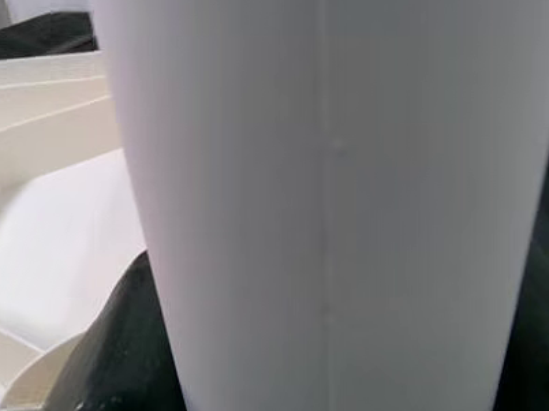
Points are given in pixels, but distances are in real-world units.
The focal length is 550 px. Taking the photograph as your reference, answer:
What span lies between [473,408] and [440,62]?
0.037m

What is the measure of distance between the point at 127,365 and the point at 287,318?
0.019 m

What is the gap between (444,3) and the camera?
0.142 ft

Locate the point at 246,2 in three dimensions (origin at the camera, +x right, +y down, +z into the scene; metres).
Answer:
(-0.002, -0.017, 0.044)

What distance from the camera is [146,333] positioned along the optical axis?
0.062 metres

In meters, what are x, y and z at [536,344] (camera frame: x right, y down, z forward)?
(0.027, 0.015, 0.059)

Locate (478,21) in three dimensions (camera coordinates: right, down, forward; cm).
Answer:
(1.7, -1.5, 4.5)

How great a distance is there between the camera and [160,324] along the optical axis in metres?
0.063

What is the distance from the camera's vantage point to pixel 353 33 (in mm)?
44

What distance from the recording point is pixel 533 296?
0.062 m

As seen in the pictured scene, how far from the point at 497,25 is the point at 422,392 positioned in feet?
0.115

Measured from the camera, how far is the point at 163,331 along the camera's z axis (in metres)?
0.063

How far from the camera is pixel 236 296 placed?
5.3 cm

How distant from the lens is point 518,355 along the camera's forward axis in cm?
6.0

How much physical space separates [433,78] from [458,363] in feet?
0.093

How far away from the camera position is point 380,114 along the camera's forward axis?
4.7cm
